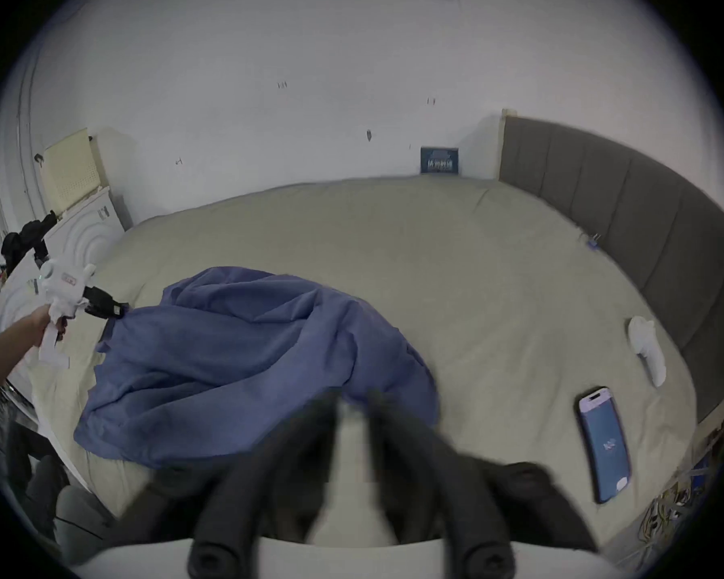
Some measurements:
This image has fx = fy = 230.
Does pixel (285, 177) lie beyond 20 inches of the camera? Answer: yes
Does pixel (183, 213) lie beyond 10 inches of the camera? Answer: yes
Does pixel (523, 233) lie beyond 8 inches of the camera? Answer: yes
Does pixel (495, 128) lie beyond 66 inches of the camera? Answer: no
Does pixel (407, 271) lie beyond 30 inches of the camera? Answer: no
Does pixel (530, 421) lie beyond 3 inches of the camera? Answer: yes
